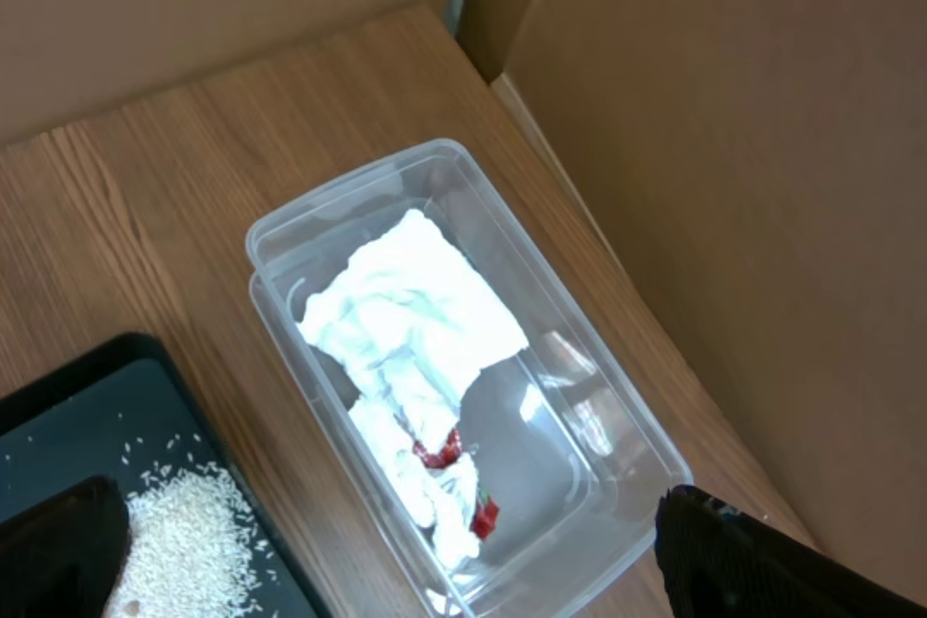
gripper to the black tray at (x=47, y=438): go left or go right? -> left
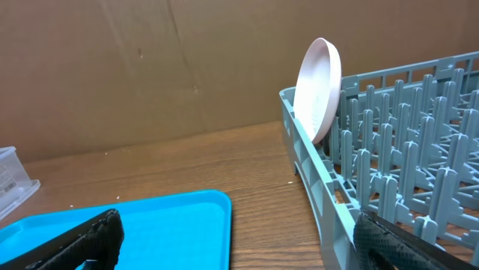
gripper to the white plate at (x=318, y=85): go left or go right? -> right
